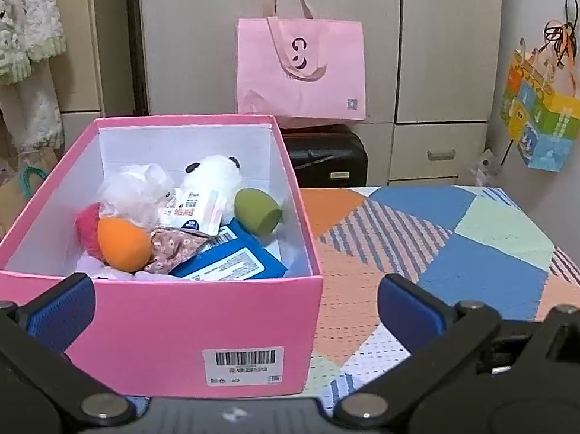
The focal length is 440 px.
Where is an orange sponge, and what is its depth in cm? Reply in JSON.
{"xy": [126, 246], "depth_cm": 34.7}
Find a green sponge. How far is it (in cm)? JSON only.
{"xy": [257, 211], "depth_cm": 41.2}
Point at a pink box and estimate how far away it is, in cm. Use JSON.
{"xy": [145, 341], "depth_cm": 25.1}
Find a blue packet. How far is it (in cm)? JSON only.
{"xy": [234, 253], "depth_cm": 39.1}
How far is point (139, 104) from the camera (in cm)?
128.9
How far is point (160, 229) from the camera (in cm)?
39.3
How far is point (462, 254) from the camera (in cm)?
41.8
